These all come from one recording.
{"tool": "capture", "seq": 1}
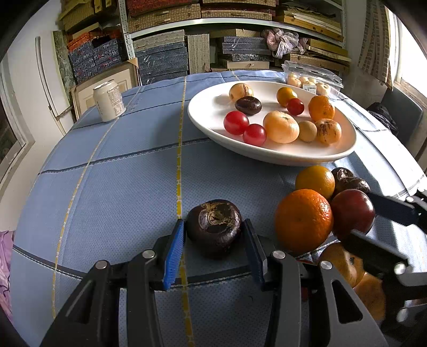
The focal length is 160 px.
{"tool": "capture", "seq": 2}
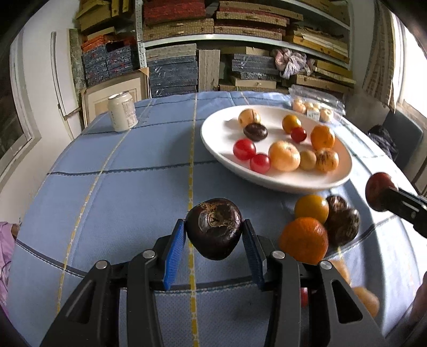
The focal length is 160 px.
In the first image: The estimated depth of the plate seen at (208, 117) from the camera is 23.0 cm.
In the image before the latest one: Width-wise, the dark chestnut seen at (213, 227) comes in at 4.2 cm.
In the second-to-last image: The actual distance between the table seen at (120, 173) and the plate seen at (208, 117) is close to 14.7 cm.
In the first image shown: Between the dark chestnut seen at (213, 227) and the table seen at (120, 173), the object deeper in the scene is the table.
